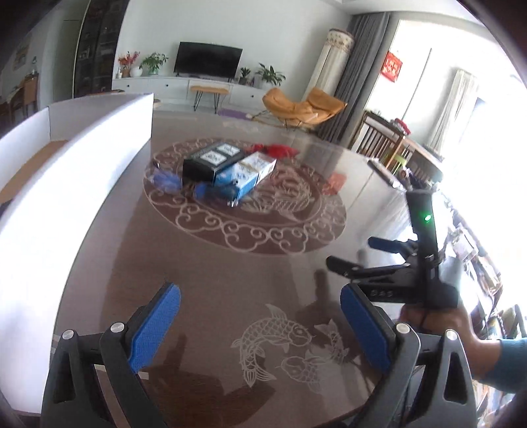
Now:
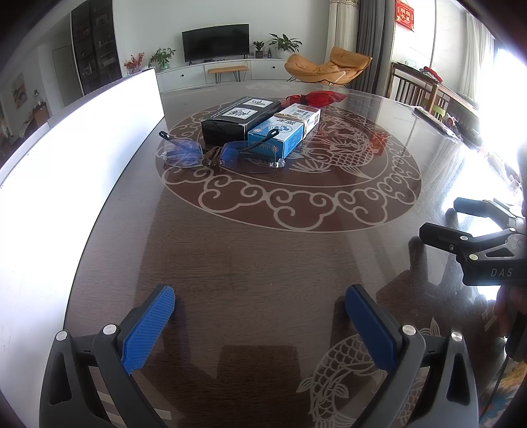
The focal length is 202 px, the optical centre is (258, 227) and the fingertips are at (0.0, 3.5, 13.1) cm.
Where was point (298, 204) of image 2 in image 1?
[242, 233]
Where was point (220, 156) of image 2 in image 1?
[194, 190]
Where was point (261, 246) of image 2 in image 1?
[214, 257]
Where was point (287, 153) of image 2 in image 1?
[241, 196]
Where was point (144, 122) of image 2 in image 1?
[134, 142]
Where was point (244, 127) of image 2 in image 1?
[214, 172]
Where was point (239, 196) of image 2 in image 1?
[204, 222]
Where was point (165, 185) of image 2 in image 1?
[151, 204]
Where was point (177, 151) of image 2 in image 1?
[161, 177]
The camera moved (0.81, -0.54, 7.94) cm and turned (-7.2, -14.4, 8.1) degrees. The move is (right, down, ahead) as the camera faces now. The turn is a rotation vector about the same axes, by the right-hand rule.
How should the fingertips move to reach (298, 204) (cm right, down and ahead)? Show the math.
In image 1: (242, 233)
Lens distortion: small
With the camera's turn undone = (242, 233) rotated by (7.2, 14.4, -8.1) degrees = (292, 206)
Shift in x = 292 - 298 = -6 px, too small to triangulate
Estimated depth ≈ 16.0 cm
Right of the camera ≈ 3.3 cm
Down from the camera ≈ -1.9 cm
From the fingertips = (right, down, depth) - fingertips = (3.3, -1.9, 16.0) - (0.0, 3.5, 13.1) = (3.3, -5.4, 2.9) cm
Is that point where the fingertips would close? no
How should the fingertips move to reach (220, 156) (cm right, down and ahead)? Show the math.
In image 1: (194, 190)
Lens distortion: too large to triangulate
Estimated depth ≈ 18.8 cm
Right of the camera ≈ -3.7 cm
Down from the camera ≈ -7.0 cm
From the fingertips = (right, down, depth) - fingertips = (-3.7, -7.0, 18.8) - (0.0, 3.5, 13.1) = (-3.7, -10.5, 5.7) cm
Is that point where the fingertips would close? no
